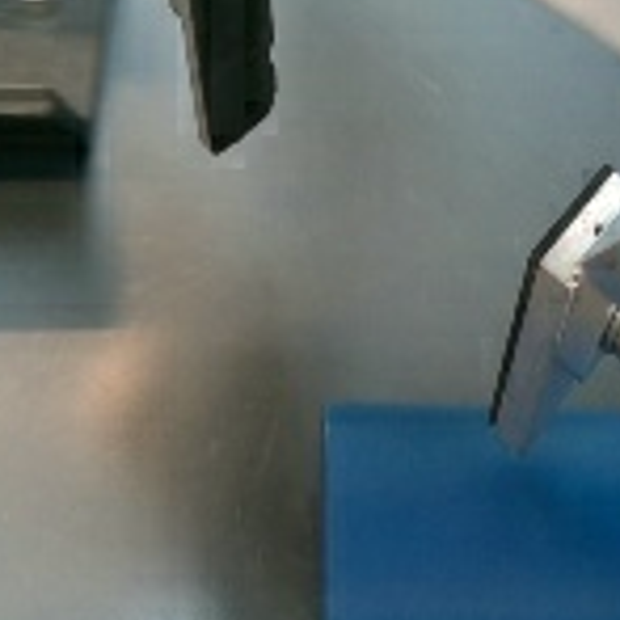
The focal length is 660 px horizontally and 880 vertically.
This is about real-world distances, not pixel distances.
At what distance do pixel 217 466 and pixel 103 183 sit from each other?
0.085 metres

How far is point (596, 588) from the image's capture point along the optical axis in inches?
4.79

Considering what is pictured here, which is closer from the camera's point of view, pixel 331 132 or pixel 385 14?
pixel 331 132

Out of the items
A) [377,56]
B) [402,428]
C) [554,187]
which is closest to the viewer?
[402,428]

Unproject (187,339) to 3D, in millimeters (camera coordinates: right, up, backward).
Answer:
(-34, -6, -186)

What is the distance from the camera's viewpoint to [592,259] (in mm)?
102

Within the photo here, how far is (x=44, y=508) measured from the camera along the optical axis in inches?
6.33

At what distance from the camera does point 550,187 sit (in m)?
0.222

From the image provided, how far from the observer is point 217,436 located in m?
0.172

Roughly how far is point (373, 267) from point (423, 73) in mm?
74

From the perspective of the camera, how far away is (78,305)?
0.622 ft

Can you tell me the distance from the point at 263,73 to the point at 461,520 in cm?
9.3

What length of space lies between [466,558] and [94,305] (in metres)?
0.119

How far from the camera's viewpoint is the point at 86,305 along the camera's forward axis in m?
0.190

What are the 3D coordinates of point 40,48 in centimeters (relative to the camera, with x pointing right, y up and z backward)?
(-9.1, 6.6, -23.0)

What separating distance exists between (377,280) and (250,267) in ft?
0.125

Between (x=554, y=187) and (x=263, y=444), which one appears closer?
(x=263, y=444)

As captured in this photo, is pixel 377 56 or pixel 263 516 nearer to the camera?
pixel 263 516

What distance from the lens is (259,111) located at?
168 millimetres

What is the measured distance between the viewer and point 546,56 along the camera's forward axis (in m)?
0.255

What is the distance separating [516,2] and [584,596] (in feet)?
0.669

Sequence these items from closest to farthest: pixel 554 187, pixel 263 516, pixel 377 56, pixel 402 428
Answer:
pixel 402 428 → pixel 263 516 → pixel 554 187 → pixel 377 56

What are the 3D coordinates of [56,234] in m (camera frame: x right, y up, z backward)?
(-0.076, 0.017, -0.202)
